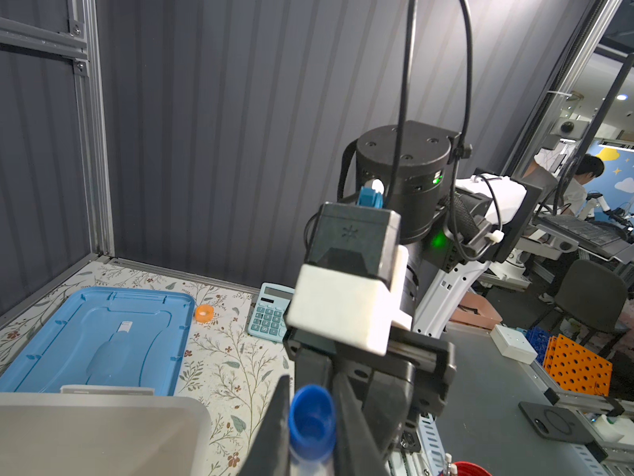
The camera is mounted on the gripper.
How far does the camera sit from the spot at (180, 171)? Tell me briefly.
Roughly 67.0 centimetres.
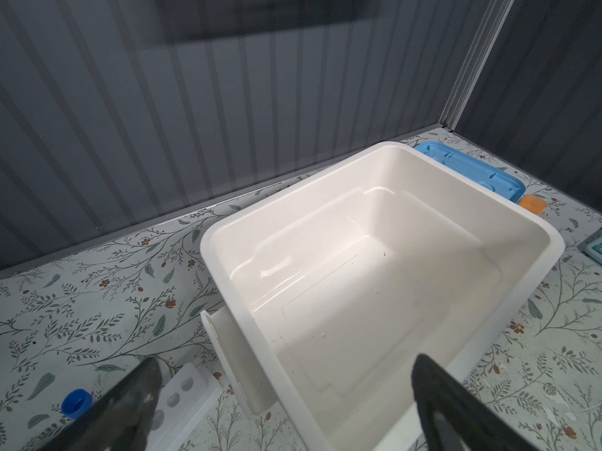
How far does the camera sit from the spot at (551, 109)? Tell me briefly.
Roughly 63.5 centimetres.
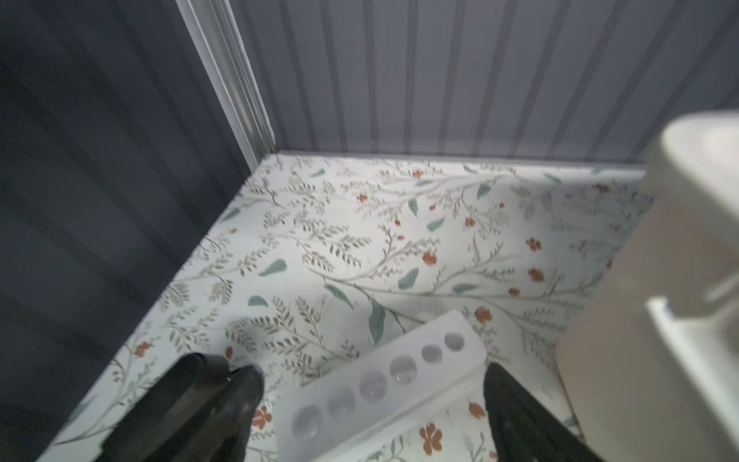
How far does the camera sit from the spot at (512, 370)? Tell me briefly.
Roughly 20.5 centimetres.
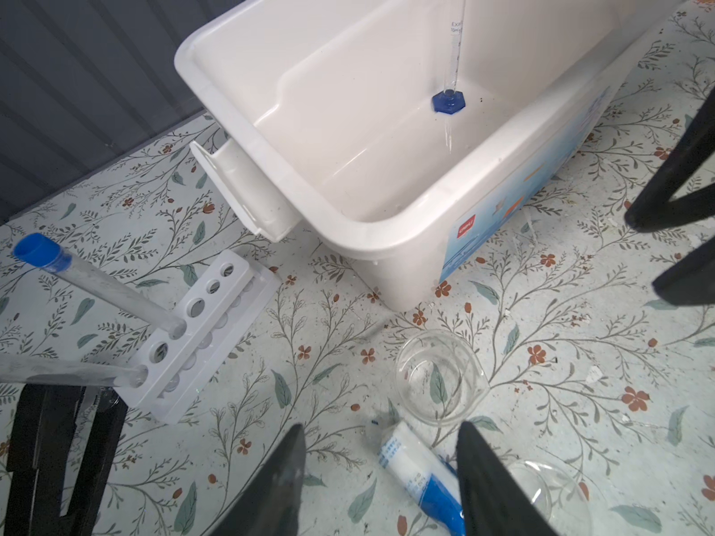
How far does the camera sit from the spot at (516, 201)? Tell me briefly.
Roughly 25.8 centimetres.
